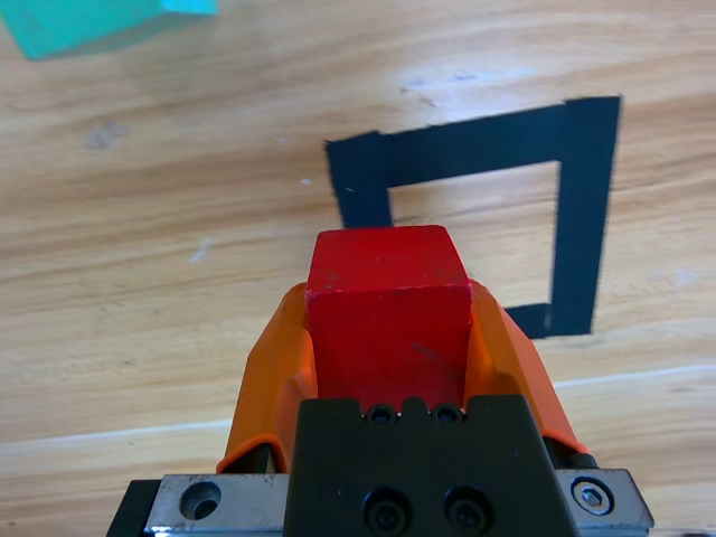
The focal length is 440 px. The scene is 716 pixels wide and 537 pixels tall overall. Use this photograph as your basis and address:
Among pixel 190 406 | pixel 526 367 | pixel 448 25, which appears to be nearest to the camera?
pixel 526 367

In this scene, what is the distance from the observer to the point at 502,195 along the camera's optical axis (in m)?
0.165

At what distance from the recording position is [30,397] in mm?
220

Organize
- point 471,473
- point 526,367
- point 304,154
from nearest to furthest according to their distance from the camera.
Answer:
1. point 471,473
2. point 526,367
3. point 304,154

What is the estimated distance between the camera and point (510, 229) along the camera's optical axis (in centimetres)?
17.2

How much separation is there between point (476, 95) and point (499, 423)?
0.114 m

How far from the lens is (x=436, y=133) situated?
0.505ft

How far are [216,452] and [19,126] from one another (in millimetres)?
177

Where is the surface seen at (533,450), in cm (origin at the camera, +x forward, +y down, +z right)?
(7.0, 2.8, 2.8)

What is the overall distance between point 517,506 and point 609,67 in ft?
0.467

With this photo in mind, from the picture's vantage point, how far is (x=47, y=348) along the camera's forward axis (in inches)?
8.02

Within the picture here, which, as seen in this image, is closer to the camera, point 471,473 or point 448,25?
point 471,473

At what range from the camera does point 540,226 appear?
171mm

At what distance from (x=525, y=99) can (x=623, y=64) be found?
3.2 centimetres

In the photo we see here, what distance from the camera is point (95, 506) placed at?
0.264 metres

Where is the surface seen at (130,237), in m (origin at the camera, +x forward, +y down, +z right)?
(0.175, -0.014, -0.091)

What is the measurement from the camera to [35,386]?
21.6cm

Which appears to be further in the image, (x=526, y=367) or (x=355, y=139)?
(x=355, y=139)

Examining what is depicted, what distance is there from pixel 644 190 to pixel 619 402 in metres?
0.112

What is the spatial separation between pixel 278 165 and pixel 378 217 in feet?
0.139

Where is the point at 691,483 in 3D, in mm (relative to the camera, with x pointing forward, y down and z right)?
(249, 121, 191)

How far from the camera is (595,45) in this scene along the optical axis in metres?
0.140

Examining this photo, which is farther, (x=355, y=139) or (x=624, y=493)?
(x=355, y=139)
